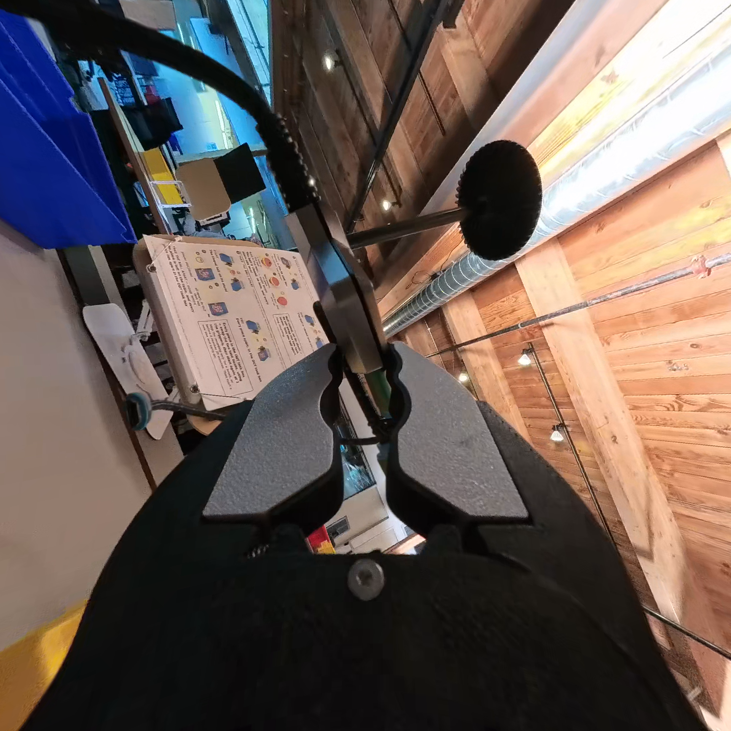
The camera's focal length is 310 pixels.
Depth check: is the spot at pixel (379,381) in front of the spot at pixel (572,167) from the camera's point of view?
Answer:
yes
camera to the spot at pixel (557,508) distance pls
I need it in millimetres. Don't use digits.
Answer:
sixty-five millimetres
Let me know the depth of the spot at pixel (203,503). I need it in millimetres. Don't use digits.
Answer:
sixty-five millimetres
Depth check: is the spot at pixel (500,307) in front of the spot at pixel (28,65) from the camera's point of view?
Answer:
no
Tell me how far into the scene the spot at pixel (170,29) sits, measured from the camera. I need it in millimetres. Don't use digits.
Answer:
two thousand two hundred sixty millimetres
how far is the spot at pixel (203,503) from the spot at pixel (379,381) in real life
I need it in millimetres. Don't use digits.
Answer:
seventy-six millimetres
